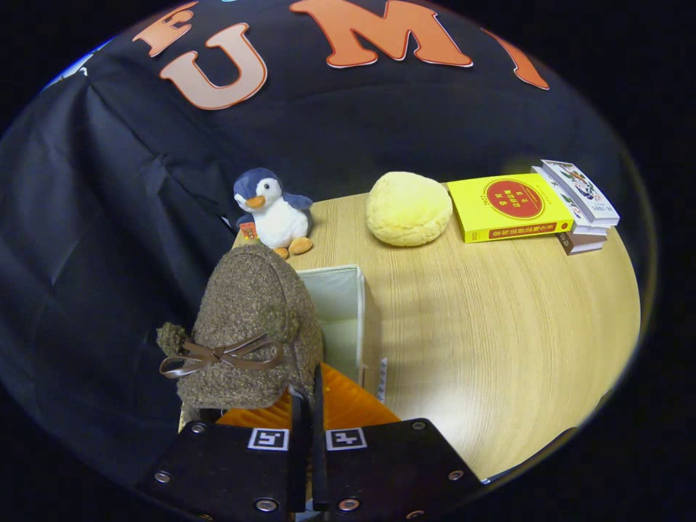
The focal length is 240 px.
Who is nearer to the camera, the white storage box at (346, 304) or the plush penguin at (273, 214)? In the comparison between the white storage box at (346, 304) and the plush penguin at (273, 214), the closer to the camera is the white storage box.
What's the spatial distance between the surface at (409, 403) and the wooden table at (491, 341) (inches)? The vector from the surface at (409, 403) to the wooden table at (491, 341) has a length of 6.4in.
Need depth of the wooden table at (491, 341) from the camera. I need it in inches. The scene depth at the wooden table at (491, 341) is 11.9in.
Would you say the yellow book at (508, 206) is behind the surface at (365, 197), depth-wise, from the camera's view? no
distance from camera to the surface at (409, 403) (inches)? The estimated depth of the surface at (409, 403) from the camera is 10.8in.
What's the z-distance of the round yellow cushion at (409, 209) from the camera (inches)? The camera's distance to the round yellow cushion at (409, 209) comes out to 15.1in.
